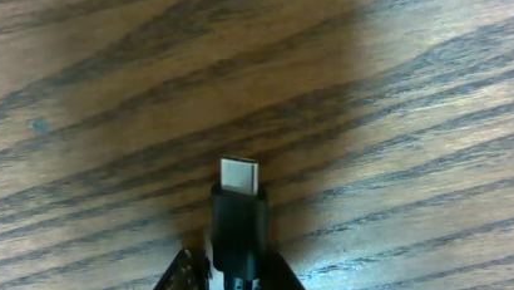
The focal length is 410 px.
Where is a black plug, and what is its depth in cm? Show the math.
Pixel: (238, 195)
Edges: (213, 254), (265, 254)
Apparent span = 265 - 213 = 52 px
Real span ≈ 1.1 cm
Depth = focal length · real span / apparent span = 410 · 1.1 / 52 = 8.7 cm
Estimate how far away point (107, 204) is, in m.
0.093
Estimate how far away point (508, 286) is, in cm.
9.5
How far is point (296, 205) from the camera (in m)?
0.090
